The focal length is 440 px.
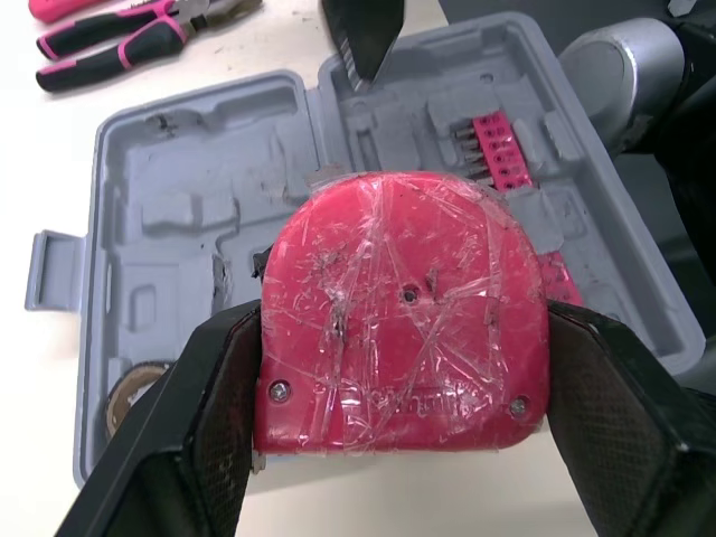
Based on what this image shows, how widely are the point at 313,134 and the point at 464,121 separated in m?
0.08

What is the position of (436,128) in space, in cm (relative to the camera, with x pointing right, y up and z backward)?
(3.9, 6.9, -21.8)

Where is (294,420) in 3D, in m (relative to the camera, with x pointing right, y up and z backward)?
(-0.012, -0.028, -0.082)

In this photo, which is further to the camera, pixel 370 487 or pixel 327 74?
pixel 327 74

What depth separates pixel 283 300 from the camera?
3.43 inches

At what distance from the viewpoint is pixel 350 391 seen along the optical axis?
0.270ft

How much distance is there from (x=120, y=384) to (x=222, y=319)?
13.0 centimetres

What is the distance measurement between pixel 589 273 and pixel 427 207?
13.1cm

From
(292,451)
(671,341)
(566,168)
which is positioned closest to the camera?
(292,451)

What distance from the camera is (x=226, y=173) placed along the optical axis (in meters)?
0.23

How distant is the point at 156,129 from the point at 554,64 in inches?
8.54

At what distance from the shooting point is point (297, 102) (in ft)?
0.78

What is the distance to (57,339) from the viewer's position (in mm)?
217

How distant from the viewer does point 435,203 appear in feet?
0.30

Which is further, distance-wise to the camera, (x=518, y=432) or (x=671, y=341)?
(x=671, y=341)

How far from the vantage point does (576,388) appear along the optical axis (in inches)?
3.09

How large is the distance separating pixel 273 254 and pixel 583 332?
0.199 feet

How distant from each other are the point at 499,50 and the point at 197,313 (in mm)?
210

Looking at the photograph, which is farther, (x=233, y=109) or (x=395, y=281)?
(x=233, y=109)

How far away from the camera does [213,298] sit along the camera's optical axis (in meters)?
0.20

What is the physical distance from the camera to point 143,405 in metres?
0.06

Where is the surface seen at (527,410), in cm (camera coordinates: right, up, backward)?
(3.2, -2.7, -8.2)

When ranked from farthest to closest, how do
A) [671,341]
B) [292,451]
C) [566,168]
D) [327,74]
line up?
[327,74]
[566,168]
[671,341]
[292,451]
